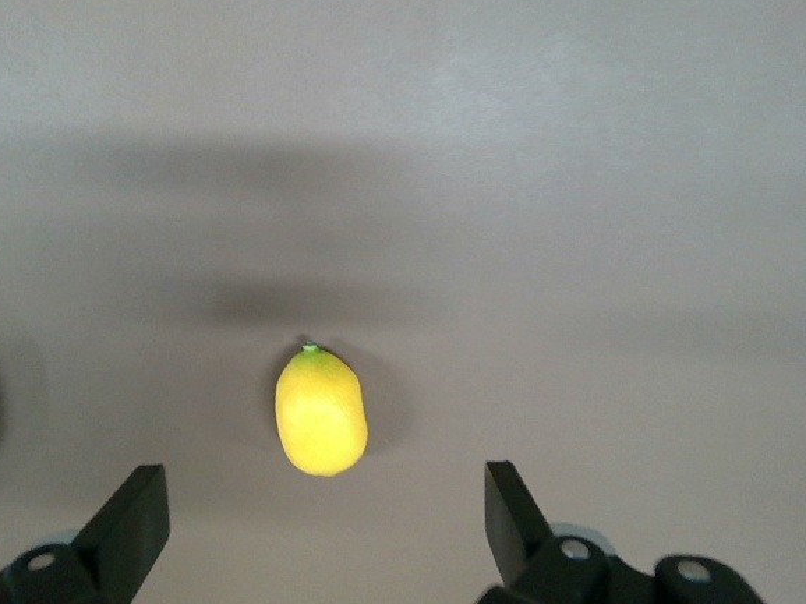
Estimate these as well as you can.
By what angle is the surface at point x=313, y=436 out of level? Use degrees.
0

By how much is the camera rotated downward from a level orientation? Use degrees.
72

